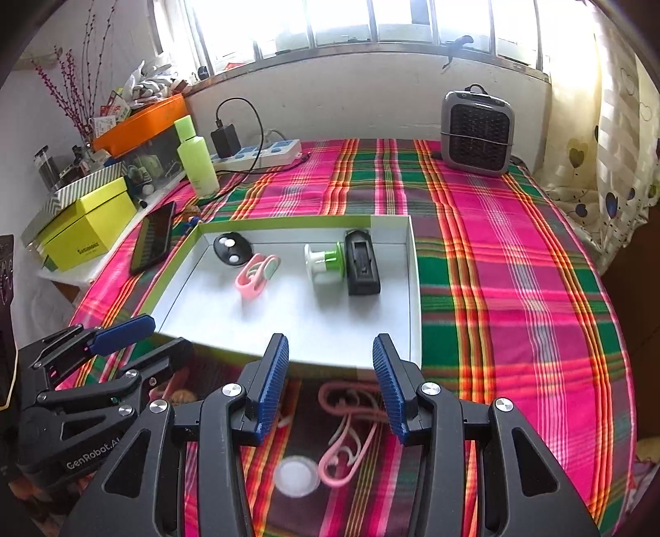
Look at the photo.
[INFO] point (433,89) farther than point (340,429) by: 28 centimetres
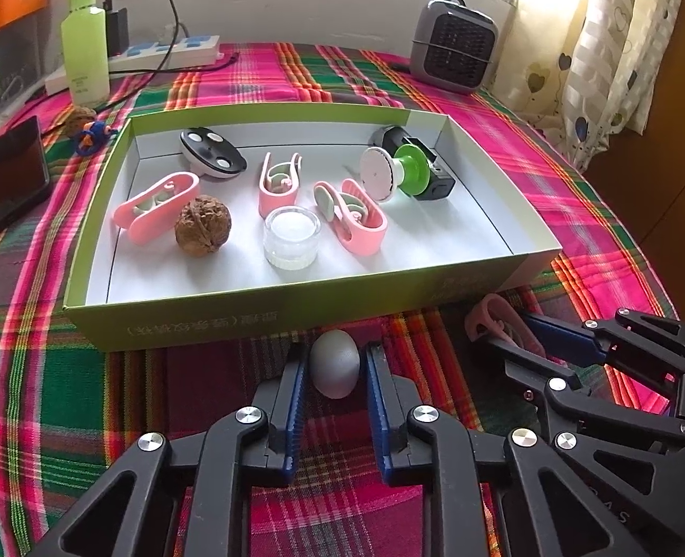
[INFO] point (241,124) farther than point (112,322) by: 10 centimetres
